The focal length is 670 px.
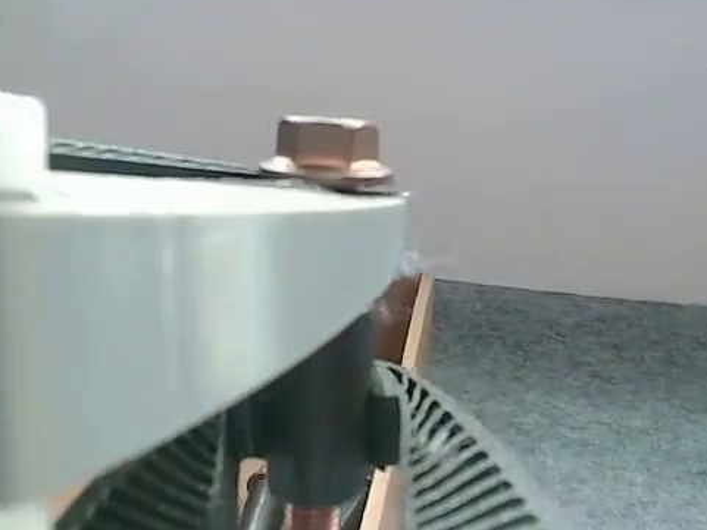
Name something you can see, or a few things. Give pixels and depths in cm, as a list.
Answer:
- black sleeve [316,419]: 11.1 cm

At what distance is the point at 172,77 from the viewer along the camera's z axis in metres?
0.45

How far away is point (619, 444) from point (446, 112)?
218 mm

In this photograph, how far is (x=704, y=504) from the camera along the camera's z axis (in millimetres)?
290

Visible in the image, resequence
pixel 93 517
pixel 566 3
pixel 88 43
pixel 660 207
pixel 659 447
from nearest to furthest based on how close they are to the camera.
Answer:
pixel 93 517
pixel 659 447
pixel 566 3
pixel 660 207
pixel 88 43

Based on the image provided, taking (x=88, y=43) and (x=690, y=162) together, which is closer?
(x=690, y=162)

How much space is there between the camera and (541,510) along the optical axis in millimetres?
87

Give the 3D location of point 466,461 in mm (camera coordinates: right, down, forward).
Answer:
(16, 28, 96)

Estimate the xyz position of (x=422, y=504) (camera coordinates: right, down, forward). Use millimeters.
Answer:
(9, 31, 89)

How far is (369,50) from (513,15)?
8.9 cm

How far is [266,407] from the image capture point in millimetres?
114

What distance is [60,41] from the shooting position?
18.19 inches

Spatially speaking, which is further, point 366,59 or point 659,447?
point 366,59

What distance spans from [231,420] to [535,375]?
29.5cm

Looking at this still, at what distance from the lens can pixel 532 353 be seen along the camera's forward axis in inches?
15.48

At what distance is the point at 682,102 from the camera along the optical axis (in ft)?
1.24

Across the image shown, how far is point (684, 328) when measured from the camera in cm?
41.0

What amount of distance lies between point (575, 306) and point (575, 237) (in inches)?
1.80
